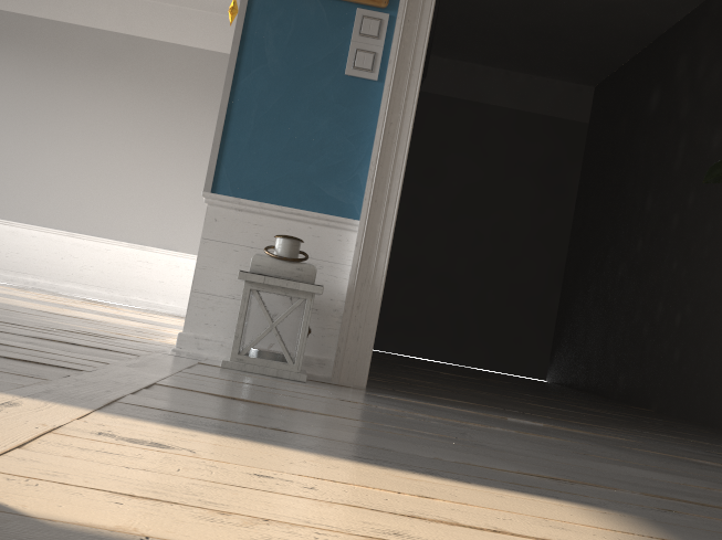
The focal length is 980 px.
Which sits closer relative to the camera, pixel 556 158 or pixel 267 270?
pixel 267 270

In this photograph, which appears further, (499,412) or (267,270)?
(499,412)

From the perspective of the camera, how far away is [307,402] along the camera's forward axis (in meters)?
2.54

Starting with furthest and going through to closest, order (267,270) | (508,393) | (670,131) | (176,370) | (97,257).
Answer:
1. (97,257)
2. (670,131)
3. (508,393)
4. (267,270)
5. (176,370)

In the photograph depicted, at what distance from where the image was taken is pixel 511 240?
9733mm

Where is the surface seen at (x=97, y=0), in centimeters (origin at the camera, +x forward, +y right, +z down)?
(960, -260, -266)

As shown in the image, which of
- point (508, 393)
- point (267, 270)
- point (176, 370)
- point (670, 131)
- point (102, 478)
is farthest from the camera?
point (670, 131)

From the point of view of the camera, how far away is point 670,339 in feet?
21.7

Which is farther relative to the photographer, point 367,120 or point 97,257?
point 97,257

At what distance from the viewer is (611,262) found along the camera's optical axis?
822 centimetres

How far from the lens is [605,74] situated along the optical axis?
9357 millimetres

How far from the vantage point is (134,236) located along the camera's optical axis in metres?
9.52

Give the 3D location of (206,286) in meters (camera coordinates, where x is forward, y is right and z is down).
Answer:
(3.57, -0.56, 0.06)

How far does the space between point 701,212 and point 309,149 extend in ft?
12.3

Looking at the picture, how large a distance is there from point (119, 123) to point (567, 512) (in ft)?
28.6

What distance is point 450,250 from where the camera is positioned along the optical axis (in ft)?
31.8

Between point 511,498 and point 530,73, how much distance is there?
8.72 m

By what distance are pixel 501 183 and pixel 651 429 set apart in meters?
5.68

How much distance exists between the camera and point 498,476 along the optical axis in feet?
5.75

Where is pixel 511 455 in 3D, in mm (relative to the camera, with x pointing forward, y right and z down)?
(2137, 327, 404)

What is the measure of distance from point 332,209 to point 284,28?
0.70m

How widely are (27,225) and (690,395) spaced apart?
6.35 m

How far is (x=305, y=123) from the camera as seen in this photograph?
3.62 metres
